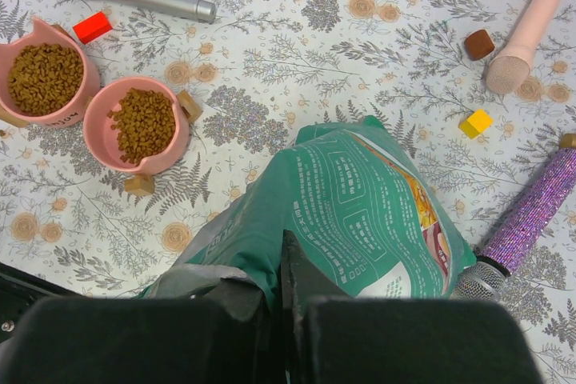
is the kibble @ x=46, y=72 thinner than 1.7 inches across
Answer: No
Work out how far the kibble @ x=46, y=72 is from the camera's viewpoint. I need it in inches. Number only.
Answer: 18.0
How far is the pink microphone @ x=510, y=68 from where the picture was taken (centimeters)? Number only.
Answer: 44.3
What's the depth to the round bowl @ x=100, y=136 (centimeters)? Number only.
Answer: 45.8
